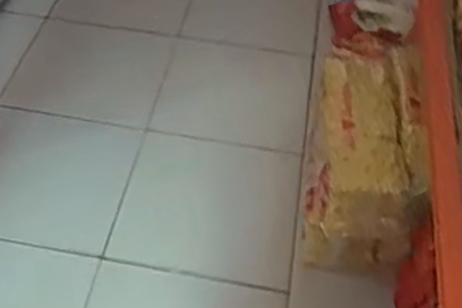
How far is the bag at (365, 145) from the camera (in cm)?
104.5
